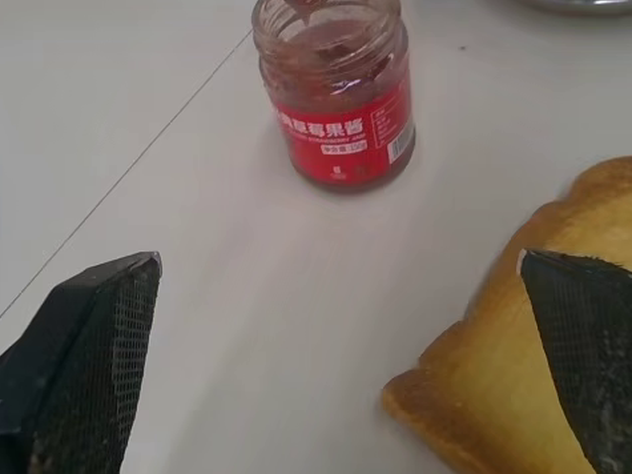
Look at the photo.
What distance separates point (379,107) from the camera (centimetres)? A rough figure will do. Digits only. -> 19
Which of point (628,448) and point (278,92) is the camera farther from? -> point (278,92)
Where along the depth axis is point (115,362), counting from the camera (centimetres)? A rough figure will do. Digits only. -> 8
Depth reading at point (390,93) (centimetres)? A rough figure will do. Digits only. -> 19
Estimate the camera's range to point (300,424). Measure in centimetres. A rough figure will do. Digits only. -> 18
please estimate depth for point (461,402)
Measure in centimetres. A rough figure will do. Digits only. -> 15
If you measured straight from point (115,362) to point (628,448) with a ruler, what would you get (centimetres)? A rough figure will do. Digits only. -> 7
